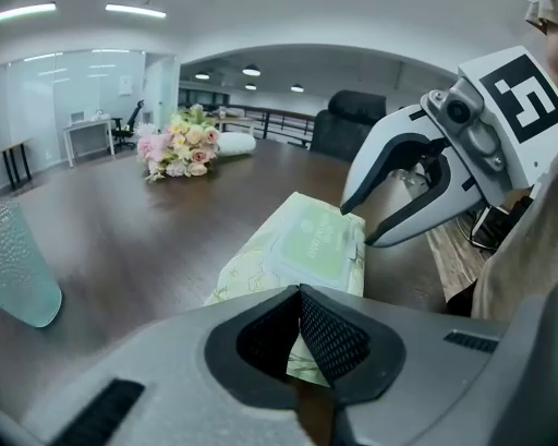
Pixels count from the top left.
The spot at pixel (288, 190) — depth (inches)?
14.1

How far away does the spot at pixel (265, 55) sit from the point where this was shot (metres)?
3.047

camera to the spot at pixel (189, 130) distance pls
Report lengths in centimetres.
30.7

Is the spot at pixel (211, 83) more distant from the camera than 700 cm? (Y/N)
N

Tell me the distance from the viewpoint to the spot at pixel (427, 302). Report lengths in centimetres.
15.1

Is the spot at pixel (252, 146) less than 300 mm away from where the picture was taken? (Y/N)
N

